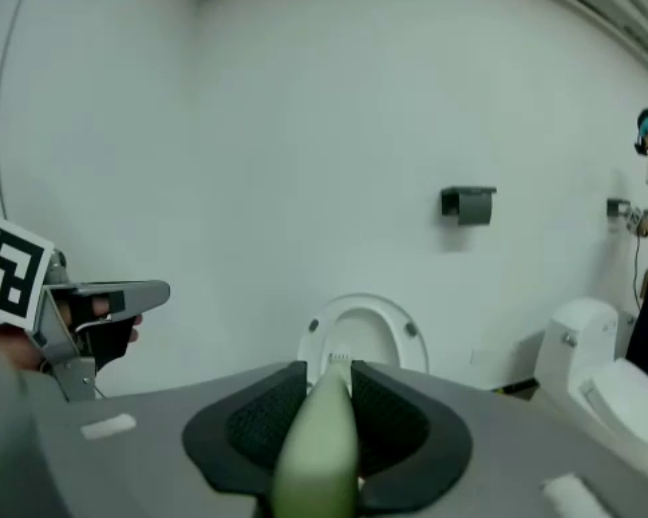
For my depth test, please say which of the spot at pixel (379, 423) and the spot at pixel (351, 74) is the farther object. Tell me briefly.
The spot at pixel (351, 74), by depth.
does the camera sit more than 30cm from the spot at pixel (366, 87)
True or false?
true
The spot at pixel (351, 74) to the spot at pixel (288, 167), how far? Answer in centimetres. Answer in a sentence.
My estimate is 43.0cm.
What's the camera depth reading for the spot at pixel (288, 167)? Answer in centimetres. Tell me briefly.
Around 70.1cm.
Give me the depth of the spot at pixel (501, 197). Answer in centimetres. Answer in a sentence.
That's 58.9cm.
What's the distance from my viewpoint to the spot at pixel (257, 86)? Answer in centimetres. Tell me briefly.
64.6cm from the camera.
